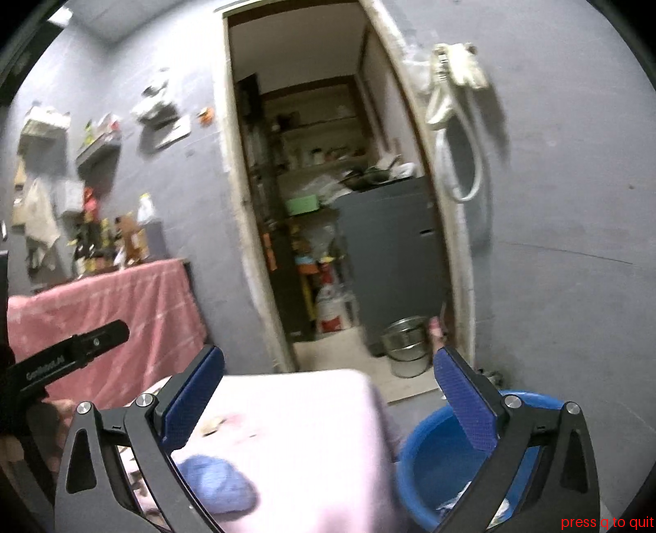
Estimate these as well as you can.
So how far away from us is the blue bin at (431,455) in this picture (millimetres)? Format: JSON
{"value_mm": 285}

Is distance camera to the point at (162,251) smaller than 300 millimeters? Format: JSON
{"value": false}

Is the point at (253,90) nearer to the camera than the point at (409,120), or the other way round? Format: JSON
{"value": "point at (409,120)"}

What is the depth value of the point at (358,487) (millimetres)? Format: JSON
{"value_mm": 164}

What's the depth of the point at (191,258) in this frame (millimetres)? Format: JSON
{"value_mm": 806}

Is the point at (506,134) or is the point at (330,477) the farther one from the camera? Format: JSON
{"value": "point at (506,134)"}

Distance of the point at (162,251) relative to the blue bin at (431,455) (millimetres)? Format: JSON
{"value_mm": 855}

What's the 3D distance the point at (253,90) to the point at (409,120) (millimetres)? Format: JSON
{"value_mm": 1294}

